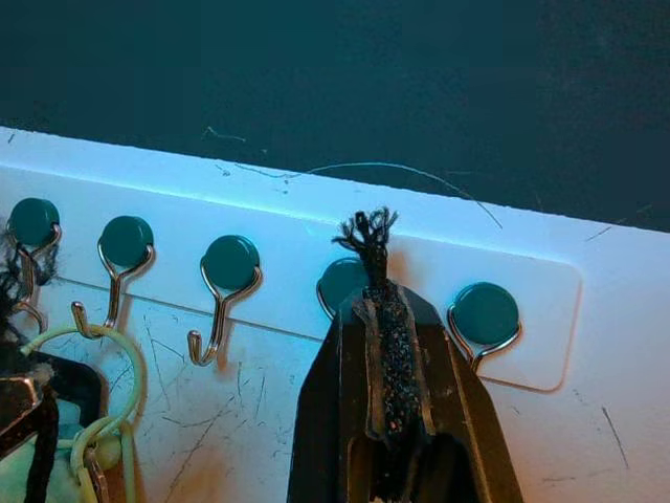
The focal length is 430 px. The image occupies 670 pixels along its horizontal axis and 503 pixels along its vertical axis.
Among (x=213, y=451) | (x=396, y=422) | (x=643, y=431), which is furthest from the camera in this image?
(x=213, y=451)

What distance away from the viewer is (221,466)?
0.140 meters

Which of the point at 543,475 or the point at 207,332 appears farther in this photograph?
the point at 207,332

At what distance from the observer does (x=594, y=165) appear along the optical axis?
12.3cm

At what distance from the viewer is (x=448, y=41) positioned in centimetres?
13.4

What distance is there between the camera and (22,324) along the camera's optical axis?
0.518 ft

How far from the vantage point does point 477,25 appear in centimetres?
13.3

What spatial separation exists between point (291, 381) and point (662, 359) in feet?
0.349

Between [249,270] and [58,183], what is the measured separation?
89 mm

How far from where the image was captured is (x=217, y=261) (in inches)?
5.56

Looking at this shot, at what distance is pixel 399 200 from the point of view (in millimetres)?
134

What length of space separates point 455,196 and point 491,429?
7.8cm

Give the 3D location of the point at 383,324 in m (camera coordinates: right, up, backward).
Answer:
(0.010, -0.016, -0.085)

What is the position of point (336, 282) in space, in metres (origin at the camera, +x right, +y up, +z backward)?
(0.000, -0.011, -0.130)

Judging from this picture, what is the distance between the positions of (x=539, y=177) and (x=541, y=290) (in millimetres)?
33

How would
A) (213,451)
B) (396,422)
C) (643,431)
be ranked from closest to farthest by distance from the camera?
(396,422) < (643,431) < (213,451)

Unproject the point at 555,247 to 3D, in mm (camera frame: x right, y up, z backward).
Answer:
(64, 0, -123)

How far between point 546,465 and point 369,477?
8.3 cm

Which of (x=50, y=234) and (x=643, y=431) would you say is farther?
(x=50, y=234)

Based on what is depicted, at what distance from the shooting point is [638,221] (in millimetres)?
119

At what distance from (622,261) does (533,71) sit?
62 millimetres

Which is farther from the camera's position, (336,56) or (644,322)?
(336,56)

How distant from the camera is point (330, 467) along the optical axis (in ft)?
0.204
